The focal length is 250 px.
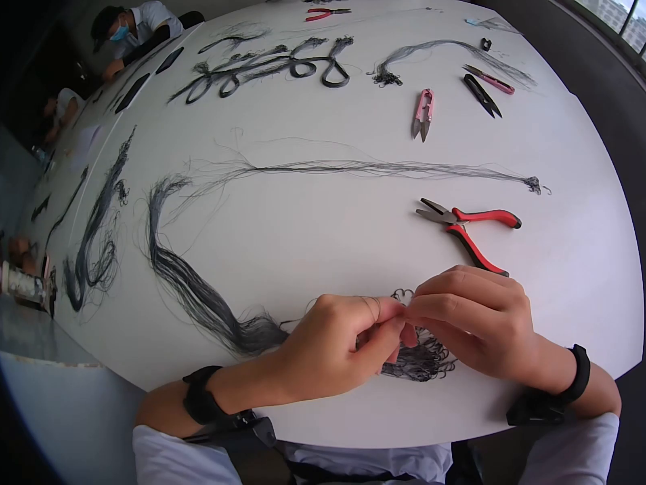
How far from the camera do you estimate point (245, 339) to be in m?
0.230

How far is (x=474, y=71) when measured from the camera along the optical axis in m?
0.298

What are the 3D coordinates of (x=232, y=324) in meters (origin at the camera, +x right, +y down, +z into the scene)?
(-0.098, 0.085, 0.241)

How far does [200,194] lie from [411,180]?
10.30 inches

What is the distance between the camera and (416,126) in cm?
27.5

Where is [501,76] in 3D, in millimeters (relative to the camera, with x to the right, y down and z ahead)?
(312, -313, 290)

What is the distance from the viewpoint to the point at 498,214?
8.42 inches

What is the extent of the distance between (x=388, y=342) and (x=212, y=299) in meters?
0.195

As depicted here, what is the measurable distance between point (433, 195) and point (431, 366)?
0.571 feet

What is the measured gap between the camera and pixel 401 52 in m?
0.333

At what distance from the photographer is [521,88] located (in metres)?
0.277

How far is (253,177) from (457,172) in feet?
0.799

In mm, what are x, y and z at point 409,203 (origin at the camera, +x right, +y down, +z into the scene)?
(89, -41, 243)

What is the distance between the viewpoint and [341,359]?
140 mm

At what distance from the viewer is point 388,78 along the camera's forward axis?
1.016ft

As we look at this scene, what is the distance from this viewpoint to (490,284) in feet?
0.409

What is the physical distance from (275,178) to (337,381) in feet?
0.740
